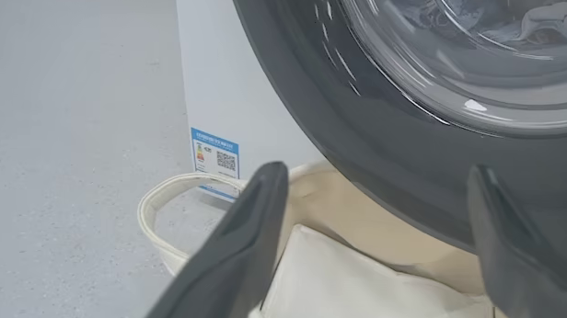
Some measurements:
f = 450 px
range to the point at (63, 186) (cm) = 76.7
estimated 3D distance, the point at (124, 33) to the point at (63, 186) (cm) = 50.7
d(the point at (113, 235), the point at (86, 194)) (cm) = 9.9
lens-to-point at (113, 235) distance (cm) = 69.6
real distance the point at (350, 278) to the point at (118, 109) (cm) = 59.5
the point at (350, 278) depth from viewpoint (cm) = 52.4
